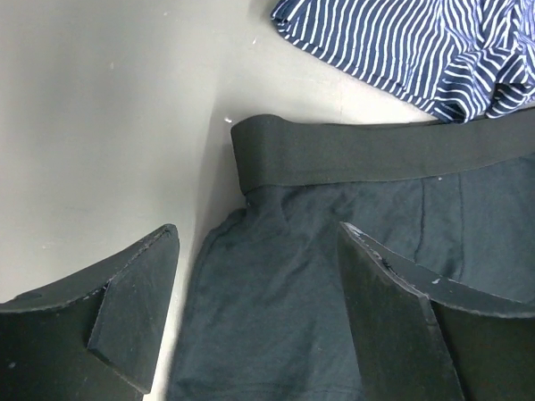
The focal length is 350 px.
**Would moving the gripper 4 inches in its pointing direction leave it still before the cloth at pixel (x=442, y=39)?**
yes

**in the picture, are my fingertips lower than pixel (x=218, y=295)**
No.

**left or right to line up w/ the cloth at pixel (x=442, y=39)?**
Right, that's it.

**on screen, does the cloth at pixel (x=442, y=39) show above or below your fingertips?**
In the image, the cloth at pixel (x=442, y=39) is above the fingertips.

